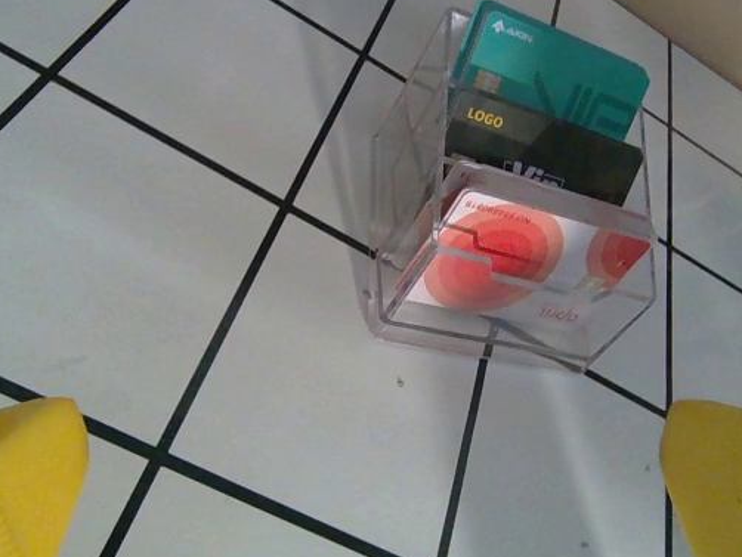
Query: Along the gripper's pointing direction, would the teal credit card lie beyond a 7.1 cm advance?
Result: yes
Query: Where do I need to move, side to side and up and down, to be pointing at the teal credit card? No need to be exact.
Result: right by 6 cm / up by 3 cm
